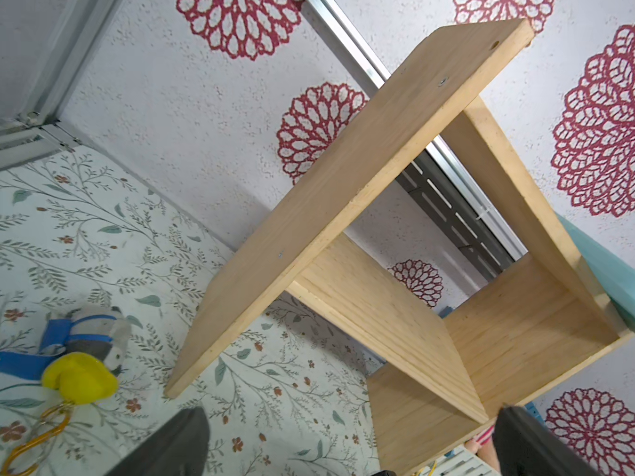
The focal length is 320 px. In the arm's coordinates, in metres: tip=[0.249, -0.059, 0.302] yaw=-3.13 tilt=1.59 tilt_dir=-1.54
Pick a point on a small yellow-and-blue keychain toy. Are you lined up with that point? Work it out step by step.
Small yellow-and-blue keychain toy: pixel (79, 376)
Spot straight below the gripper: below the picture
Error right in the picture ≈ -0.078 m
Error up in the picture ≈ 0.146 m
Picture right, in the arm's axes = (cos(yaw), sin(yaw)) = (cos(-3.13), sin(-3.13)) = (-1.000, -0.012)
Picture up, in the arm's axes = (-sin(yaw), cos(yaw)) = (0.012, -1.000)
Move = error right · picture right + error up · picture up = -0.078 · (-1.000, -0.012) + 0.146 · (0.012, -1.000) = (0.080, -0.145) m
Goal = tip + move = (0.249, -0.059) + (0.080, -0.145) = (0.329, -0.204) m
Distance to move = √(0.080² + (-0.145)²) = 0.166 m
Lined up (within 0.02 m)? 0.166 ≥ 0.02, so no
